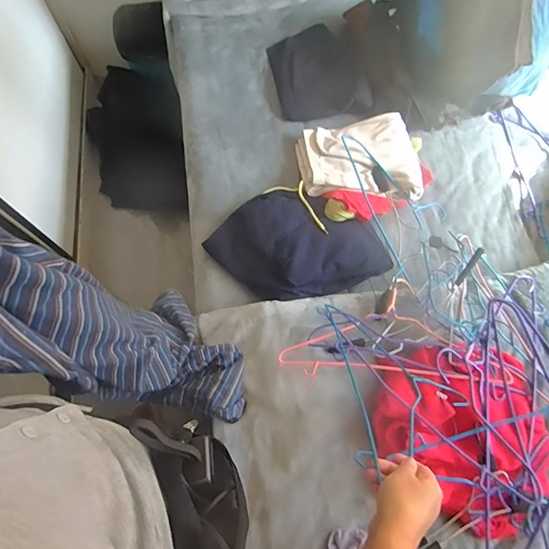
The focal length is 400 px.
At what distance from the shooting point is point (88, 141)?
1.49 meters

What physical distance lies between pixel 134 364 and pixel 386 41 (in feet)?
3.30

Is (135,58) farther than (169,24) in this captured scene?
Yes

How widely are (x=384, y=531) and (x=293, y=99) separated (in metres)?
1.03

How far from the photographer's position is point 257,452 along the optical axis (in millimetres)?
770

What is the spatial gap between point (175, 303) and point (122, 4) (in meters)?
1.22

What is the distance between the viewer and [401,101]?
1.04 metres

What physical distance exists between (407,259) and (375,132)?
0.35 m

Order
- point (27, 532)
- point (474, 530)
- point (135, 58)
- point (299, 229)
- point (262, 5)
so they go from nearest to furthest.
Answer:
1. point (27, 532)
2. point (474, 530)
3. point (299, 229)
4. point (262, 5)
5. point (135, 58)

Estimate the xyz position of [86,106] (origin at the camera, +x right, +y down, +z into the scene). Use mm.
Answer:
(-703, -627, 1518)

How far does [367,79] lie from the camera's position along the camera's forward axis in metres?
1.06

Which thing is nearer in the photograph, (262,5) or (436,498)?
(436,498)

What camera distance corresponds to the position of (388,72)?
1.04 m

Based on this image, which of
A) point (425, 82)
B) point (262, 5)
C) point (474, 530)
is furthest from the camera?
point (262, 5)

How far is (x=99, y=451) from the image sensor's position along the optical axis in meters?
0.36

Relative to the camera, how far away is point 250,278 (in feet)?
2.93

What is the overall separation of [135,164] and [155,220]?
21.5 cm

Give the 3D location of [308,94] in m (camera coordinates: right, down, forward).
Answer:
(0.094, -0.493, 1.106)

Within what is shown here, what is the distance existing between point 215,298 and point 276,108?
55.6 centimetres

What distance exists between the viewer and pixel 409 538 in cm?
38.7

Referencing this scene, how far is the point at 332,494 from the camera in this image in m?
0.70

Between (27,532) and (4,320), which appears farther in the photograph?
(4,320)

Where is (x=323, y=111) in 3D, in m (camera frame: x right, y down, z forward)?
(0.131, -0.439, 1.088)
